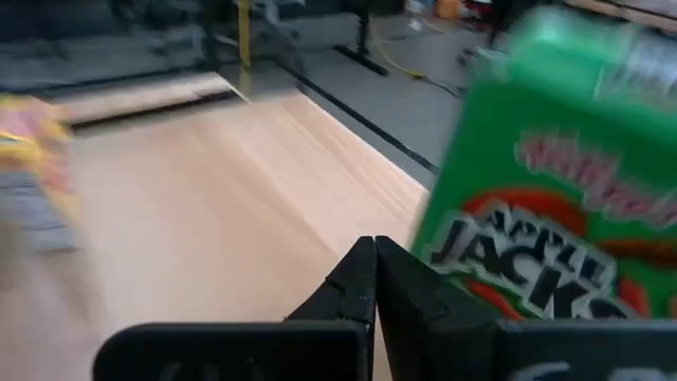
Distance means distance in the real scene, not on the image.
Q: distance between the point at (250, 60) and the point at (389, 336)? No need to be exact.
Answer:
291 cm
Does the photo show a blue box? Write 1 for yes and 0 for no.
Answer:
0
